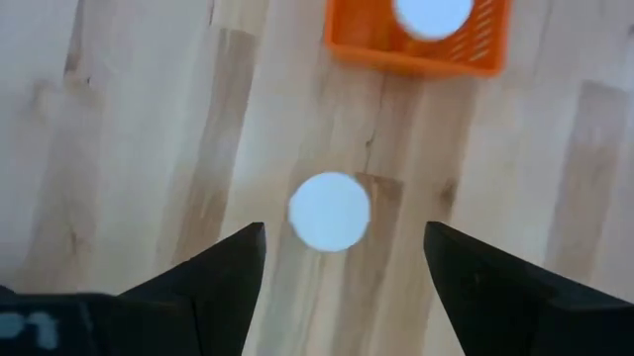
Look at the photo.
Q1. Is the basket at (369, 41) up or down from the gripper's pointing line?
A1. up

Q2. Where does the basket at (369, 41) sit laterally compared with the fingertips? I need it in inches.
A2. 1 inch right

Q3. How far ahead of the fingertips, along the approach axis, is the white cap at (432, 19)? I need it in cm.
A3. around 10 centimetres

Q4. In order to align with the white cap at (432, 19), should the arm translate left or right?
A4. right

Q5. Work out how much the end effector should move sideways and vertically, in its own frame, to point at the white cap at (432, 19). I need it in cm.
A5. 5 centimetres to the right; 8 centimetres up

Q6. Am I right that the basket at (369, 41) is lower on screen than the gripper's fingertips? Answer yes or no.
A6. no

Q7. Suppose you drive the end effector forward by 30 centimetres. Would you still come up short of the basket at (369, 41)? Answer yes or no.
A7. no

